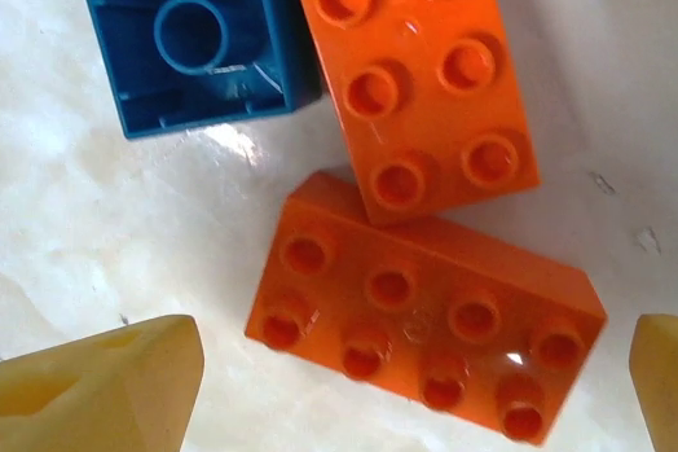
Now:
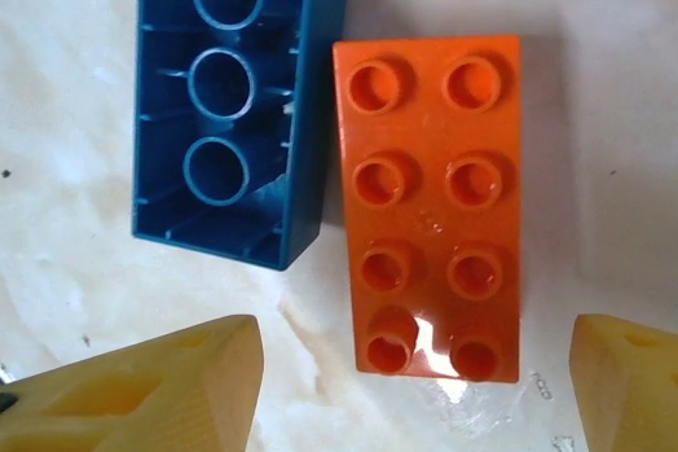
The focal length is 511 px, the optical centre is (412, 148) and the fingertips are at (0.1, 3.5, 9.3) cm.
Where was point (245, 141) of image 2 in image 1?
out of view
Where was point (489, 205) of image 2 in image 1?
out of view
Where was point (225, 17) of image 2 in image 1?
out of view
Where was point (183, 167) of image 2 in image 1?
[155, 42]
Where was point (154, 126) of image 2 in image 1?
[114, 12]
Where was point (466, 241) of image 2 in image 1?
[450, 38]
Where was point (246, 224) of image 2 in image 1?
[242, 99]
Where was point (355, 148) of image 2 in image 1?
out of view
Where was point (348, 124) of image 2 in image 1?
out of view
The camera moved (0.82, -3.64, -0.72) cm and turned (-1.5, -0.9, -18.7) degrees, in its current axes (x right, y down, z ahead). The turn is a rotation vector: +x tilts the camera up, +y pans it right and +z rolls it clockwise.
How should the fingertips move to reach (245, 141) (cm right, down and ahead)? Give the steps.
Match in image 1: out of view, so can't triangulate
Estimated depth ≈ 9.2 cm
Right of the camera = (x − centre x) × depth ÷ focal length = (245 − 412) × 9.2 ÷ 511 = -3.0 cm
Down from the camera = (y − centre y) × depth ÷ focal length = (141 − 148) × 9.2 ÷ 511 = -0.1 cm
Offset = (right, down, depth) − fingertips = (-3.0, -0.1, 9.2) − (0.1, 3.5, 9.3) = (-3.1, -3.6, -0.1) cm
Would closing now pinch that exact spot? no
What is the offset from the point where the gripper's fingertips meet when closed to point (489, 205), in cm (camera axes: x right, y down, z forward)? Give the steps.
Match in image 1: out of view, so can't triangulate
Estimated depth ≈ 8.6 cm
Right of the camera = (x − centre x) × depth ÷ focal length = (489 − 412) × 8.6 ÷ 511 = 1.3 cm
Down from the camera = (y − centre y) × depth ÷ focal length = (205 − 148) × 8.6 ÷ 511 = 1.0 cm
Offset = (right, down, depth) − fingertips = (1.3, 1.0, 8.6) − (0.1, 3.5, 9.3) = (1.2, -2.5, -0.7) cm
Would closing now pinch that exact spot? no
